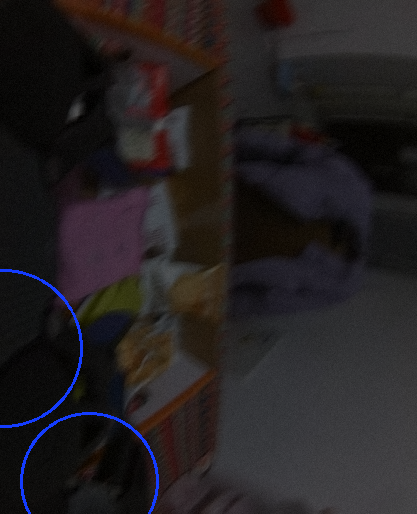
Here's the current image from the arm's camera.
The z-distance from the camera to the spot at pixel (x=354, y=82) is 2062mm.
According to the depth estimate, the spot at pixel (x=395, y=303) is 1533mm from the camera.
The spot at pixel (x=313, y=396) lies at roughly 857mm from the camera.
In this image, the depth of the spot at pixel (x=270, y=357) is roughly 1111mm.
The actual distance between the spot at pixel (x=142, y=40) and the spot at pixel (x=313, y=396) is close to 1099mm.
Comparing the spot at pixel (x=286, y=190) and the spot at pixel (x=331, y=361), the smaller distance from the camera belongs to the spot at pixel (x=286, y=190).
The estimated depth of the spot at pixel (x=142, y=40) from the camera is 137mm.
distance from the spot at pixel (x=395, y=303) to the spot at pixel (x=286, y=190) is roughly 1400mm
